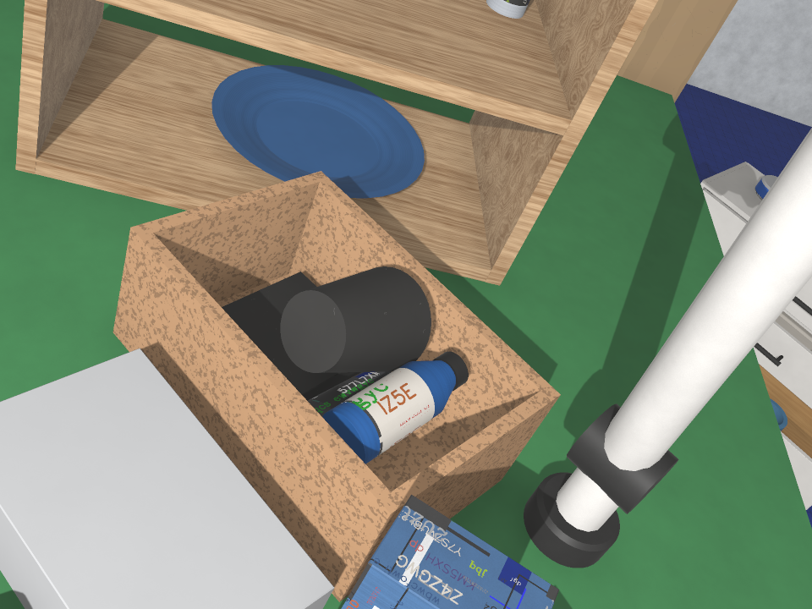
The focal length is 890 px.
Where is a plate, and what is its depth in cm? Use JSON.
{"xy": [318, 129], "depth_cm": 104.9}
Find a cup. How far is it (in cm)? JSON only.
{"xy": [358, 323], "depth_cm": 65.0}
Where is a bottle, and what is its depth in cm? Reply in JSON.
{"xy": [397, 404], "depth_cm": 66.1}
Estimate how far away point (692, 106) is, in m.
3.700
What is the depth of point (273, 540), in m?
0.592
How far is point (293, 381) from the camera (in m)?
0.740
